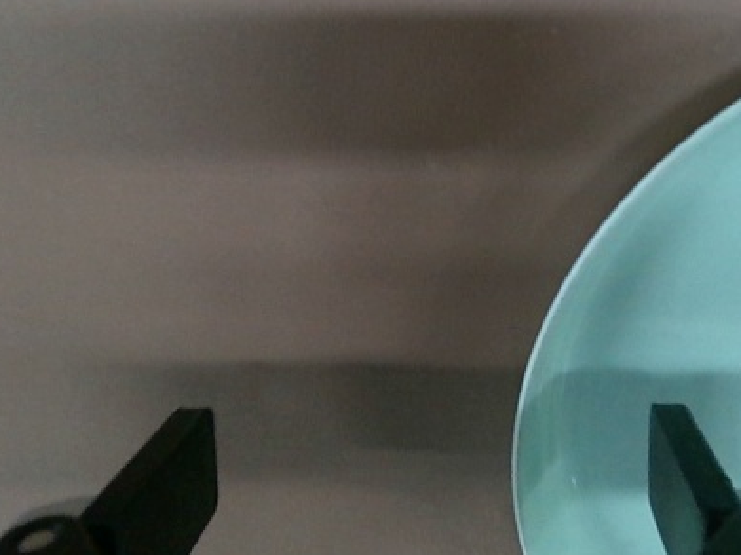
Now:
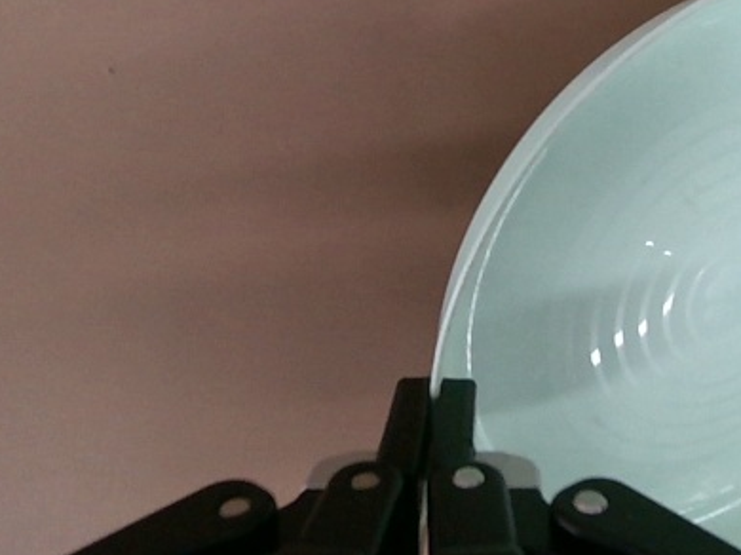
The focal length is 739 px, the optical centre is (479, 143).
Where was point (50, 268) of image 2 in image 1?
out of view
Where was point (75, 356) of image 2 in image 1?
out of view
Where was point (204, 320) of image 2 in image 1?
hidden
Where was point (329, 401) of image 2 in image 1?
out of view
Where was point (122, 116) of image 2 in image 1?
[126, 68]
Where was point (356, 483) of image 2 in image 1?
on the gripper
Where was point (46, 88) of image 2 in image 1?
out of view
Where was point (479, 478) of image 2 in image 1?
on the gripper
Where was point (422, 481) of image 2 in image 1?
on the gripper
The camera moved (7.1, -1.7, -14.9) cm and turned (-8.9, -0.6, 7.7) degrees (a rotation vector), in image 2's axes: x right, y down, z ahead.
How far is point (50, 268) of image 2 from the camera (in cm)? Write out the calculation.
Same point in image 1: out of view, so can't triangulate
Depth ≈ 32.4 cm
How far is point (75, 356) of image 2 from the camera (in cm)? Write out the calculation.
Same point in image 1: out of view, so can't triangulate
Depth ≈ 34.4 cm
